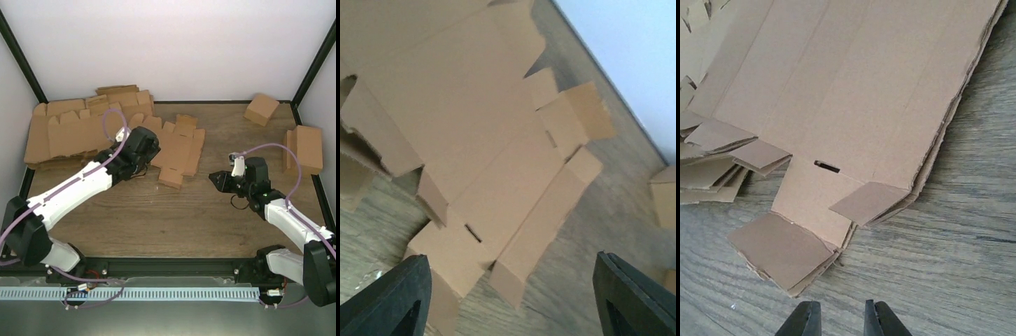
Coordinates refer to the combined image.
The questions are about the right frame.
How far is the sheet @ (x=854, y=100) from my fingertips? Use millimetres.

219

